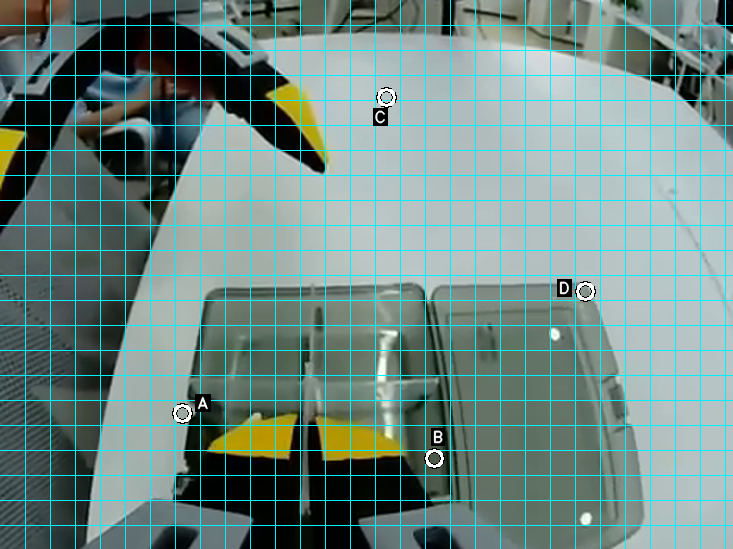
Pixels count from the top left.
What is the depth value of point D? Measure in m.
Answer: About 0.21 m.
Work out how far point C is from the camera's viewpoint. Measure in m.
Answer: About 0.41 m.
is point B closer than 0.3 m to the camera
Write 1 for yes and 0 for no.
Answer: 1
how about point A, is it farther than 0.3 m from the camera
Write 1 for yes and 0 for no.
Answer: 0
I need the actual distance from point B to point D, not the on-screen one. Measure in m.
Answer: About 0.14 m.
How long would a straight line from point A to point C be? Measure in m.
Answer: About 0.41 m.
